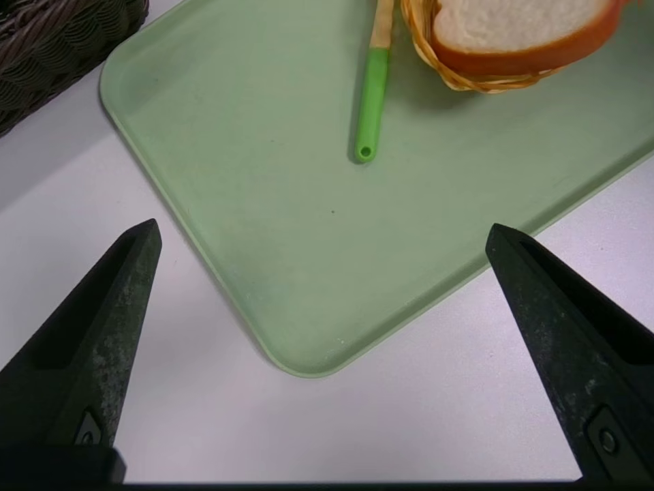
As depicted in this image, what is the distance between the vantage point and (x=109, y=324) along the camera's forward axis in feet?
0.27

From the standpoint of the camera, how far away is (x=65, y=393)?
0.214 feet

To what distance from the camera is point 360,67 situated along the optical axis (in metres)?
0.31

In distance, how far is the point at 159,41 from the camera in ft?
1.01

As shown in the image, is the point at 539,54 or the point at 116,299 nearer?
the point at 116,299

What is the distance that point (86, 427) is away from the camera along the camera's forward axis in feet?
0.23

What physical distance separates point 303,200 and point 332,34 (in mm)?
120

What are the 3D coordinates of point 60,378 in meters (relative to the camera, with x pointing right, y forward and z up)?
(-0.044, 0.068, -0.022)

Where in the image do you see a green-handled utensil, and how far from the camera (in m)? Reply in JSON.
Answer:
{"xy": [371, 96], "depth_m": 0.295}

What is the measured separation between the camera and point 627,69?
31.1 cm

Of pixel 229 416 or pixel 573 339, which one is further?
pixel 229 416

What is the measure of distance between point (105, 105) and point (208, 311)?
16.3 cm

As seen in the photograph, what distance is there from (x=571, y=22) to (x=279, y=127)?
176 millimetres

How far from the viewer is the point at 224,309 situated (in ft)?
0.97

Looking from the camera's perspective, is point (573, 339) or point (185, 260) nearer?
point (573, 339)

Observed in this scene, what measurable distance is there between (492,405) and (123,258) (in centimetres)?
26.6

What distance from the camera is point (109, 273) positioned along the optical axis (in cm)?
9.3

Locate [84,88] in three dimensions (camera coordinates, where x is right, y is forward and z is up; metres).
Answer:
(-0.179, 0.308, 0.116)
